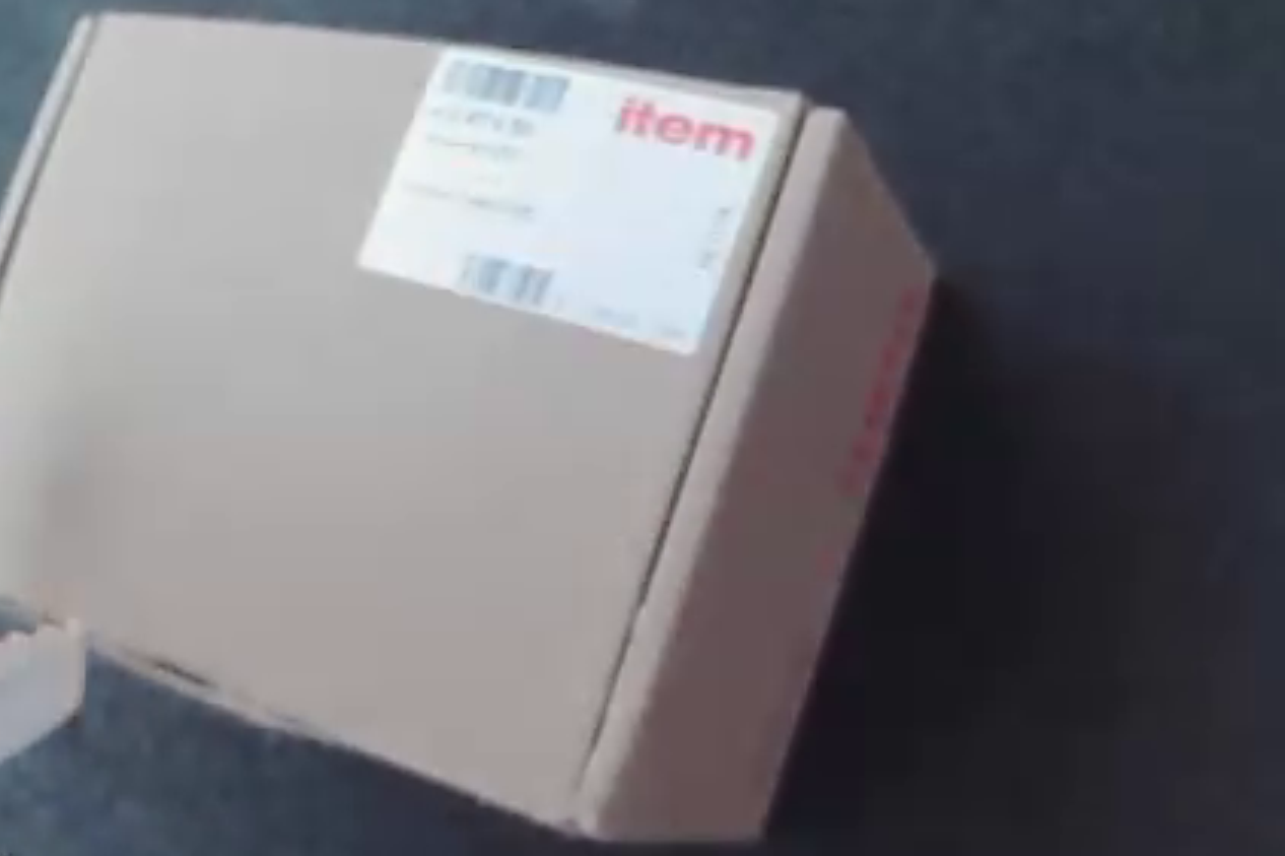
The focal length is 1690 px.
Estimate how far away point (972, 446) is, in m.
0.340
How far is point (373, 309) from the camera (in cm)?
28.5
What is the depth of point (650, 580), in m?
0.264
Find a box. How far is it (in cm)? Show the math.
Position in the image: (427, 400)
Endpoints: (311, 737), (528, 58)
Size in pixels = √((528 − 311)² + (737 − 58)²) = 713 px
Real size ≈ 12.5 cm
Distance = focal length × real size ÷ size in pixels = 1690 × 12.5 ÷ 713 = 29.6 cm
